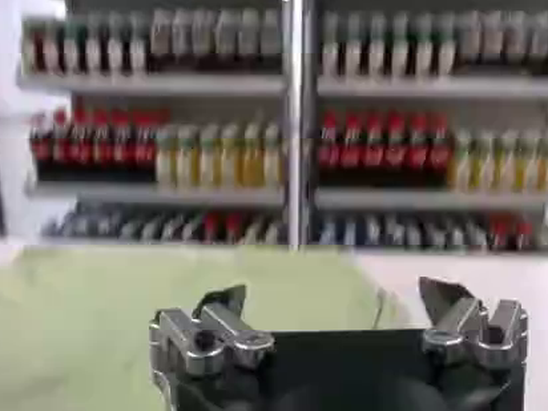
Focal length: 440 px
distance camera the spot at pixel (39,77)
Reply in plain English. Answer: In this image, the depth of the spot at pixel (39,77) is roughly 1.25 m.
distance camera the spot at pixel (1,19)
Reply in plain English. Answer: In this image, the depth of the spot at pixel (1,19) is roughly 2.11 m.
distance camera the spot at pixel (507,282)
Reply in plain English. Answer: In this image, the depth of the spot at pixel (507,282) is roughly 0.45 m.
